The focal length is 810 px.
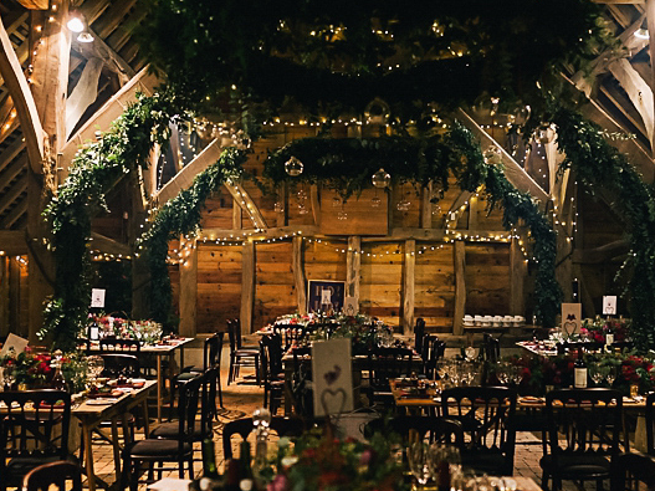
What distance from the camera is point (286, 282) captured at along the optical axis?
1652 cm

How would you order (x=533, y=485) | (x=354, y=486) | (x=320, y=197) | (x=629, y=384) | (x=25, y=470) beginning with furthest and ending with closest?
(x=320, y=197) → (x=629, y=384) → (x=25, y=470) → (x=533, y=485) → (x=354, y=486)

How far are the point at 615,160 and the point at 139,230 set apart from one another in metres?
8.17

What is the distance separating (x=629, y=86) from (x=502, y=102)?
270 inches

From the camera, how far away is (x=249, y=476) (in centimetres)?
258

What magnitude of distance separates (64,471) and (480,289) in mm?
13923

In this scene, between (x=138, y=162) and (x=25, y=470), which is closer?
(x=25, y=470)

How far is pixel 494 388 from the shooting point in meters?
5.41

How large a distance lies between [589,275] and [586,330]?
527 cm

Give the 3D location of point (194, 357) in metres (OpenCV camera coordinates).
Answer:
(-2.46, 2.08, 15.01)

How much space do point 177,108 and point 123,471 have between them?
2.80m

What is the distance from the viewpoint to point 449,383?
6.83 meters

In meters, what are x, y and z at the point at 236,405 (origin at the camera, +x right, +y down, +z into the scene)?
(-1.21, 2.15, 10.80)

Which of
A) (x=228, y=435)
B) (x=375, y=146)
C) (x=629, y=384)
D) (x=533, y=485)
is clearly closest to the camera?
(x=533, y=485)

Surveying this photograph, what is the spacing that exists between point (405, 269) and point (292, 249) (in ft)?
7.61

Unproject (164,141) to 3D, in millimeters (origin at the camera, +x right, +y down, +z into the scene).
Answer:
(-1594, -1018, 8085)

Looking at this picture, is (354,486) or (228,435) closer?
(354,486)

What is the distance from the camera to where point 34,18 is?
30.3 ft

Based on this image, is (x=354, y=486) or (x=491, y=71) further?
(x=491, y=71)

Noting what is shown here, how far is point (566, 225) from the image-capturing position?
13923 mm

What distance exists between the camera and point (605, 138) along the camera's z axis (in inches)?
327

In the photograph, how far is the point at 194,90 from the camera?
14.6ft

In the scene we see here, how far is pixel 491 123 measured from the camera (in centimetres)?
548
